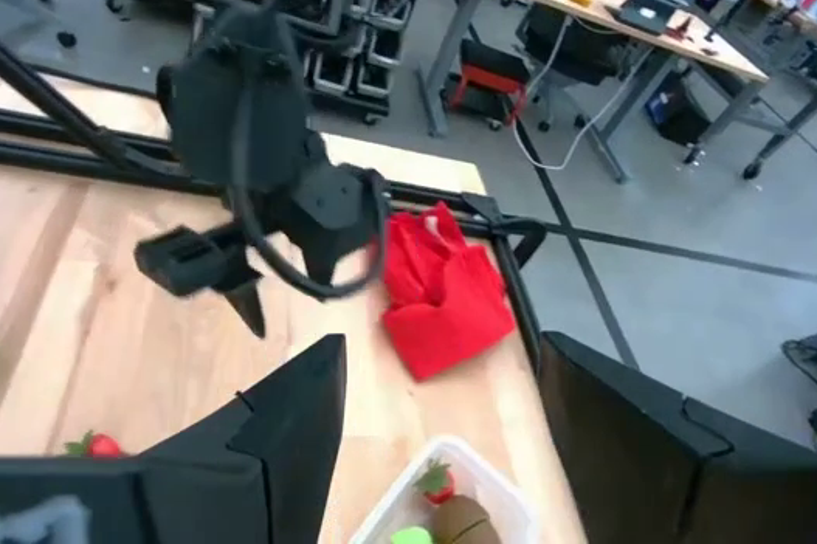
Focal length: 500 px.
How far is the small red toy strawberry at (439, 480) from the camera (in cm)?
45.0
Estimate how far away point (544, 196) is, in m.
2.489
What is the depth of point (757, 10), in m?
3.081
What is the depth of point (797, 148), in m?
4.291
